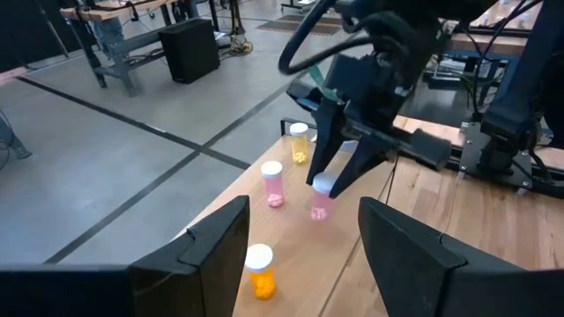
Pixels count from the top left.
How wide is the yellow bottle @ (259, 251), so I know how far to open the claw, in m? 0.020 m
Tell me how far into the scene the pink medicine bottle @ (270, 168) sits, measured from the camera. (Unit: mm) 352 mm
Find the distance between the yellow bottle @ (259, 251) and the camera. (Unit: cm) 26.1 cm
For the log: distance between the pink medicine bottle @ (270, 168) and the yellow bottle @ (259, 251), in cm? 11.7 cm
